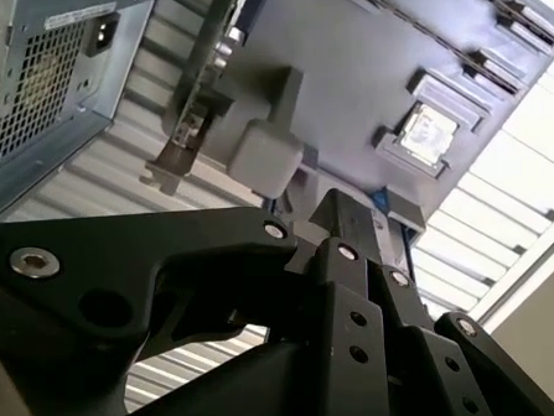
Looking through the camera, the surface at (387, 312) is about 11 centimetres away.
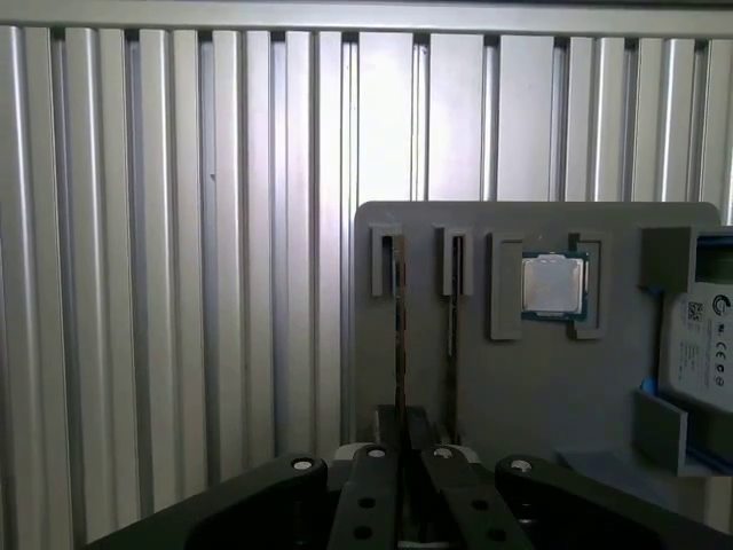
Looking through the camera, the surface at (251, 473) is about 10 centimetres away.
